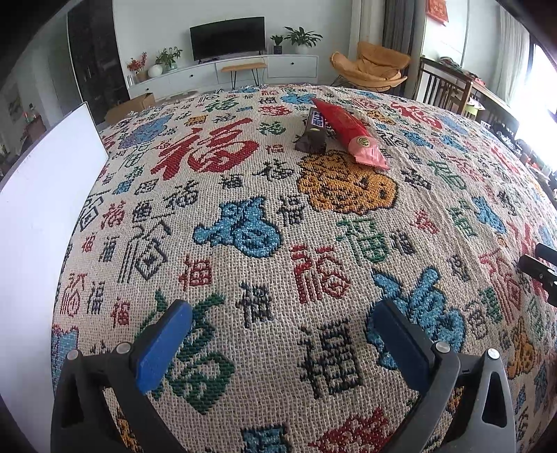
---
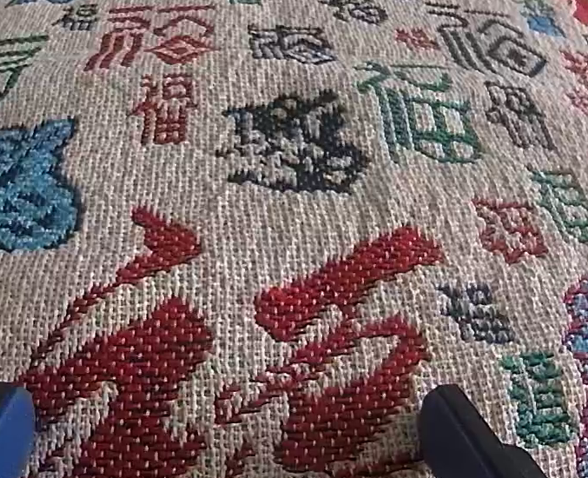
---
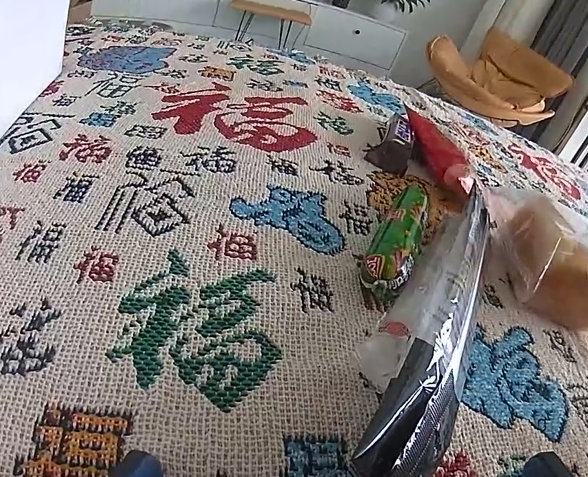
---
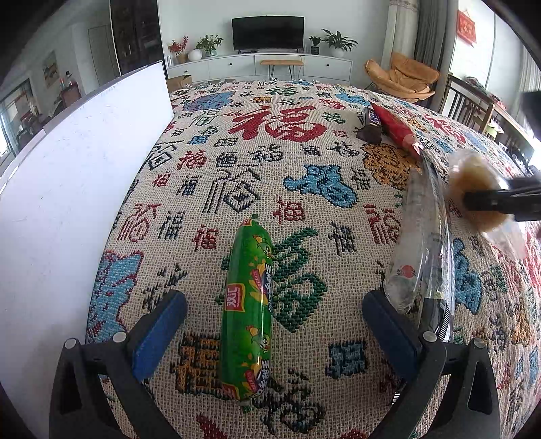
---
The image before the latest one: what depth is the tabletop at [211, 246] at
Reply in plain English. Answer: 18.5 centimeters from the camera.
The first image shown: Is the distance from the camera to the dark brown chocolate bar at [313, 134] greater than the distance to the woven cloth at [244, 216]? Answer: yep
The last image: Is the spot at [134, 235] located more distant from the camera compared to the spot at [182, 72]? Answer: nope
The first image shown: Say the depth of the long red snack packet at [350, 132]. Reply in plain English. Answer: Looks like 18.5 centimeters.
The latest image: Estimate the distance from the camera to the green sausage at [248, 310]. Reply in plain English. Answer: Maybe 8.6 centimeters.
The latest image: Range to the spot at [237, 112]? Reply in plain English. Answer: About 26.2 centimeters.
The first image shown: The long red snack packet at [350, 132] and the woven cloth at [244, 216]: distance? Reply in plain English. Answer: They're about 13.5 centimeters apart.
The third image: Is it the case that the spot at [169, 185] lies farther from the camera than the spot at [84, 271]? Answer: yep
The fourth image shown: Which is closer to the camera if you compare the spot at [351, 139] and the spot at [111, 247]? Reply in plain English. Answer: It's the spot at [111, 247].
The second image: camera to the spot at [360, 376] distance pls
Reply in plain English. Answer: About 12.3 centimeters.
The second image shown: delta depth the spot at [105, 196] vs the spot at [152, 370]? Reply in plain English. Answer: 3.2 centimeters, approximately.
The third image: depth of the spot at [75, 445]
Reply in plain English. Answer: It's 10.2 centimeters away.
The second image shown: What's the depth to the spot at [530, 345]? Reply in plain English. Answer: About 13.2 centimeters from the camera.
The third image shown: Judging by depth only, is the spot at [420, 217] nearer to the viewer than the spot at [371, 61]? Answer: yep
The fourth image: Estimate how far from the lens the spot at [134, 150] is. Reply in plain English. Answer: About 17.0 centimeters from the camera.
